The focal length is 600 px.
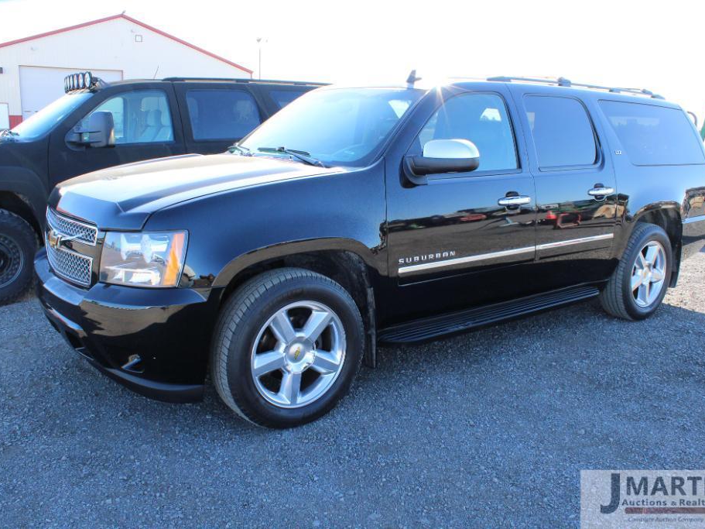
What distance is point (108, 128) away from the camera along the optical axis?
5.13 metres

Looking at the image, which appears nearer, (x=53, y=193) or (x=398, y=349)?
(x=53, y=193)

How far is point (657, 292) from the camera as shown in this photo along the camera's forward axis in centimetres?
504

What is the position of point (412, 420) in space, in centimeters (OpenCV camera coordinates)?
(32, 84, 324)

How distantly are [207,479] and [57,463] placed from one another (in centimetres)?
71

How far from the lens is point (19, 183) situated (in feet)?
16.4

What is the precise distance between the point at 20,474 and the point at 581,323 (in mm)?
4052

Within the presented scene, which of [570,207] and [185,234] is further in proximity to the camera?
[570,207]

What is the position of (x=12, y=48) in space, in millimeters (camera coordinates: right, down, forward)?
(-17827, -11332, 31562)

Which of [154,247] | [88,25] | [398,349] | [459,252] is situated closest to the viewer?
[154,247]

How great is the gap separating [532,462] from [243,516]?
1.39 metres

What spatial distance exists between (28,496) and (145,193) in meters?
1.42

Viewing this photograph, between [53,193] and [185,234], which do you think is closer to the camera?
[185,234]

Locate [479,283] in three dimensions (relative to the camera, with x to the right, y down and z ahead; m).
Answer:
(0.80, 0.12, 3.76)

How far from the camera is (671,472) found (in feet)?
9.34

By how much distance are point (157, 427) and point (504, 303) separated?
2.32 metres

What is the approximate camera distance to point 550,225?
4001 mm

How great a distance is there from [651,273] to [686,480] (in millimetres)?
2499

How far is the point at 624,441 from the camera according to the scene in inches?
122

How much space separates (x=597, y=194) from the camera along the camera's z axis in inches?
169

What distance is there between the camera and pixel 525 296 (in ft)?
13.6

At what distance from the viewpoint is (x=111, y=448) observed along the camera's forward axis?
2916 millimetres

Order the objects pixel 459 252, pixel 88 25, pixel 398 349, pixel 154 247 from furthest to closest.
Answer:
1. pixel 88 25
2. pixel 398 349
3. pixel 459 252
4. pixel 154 247
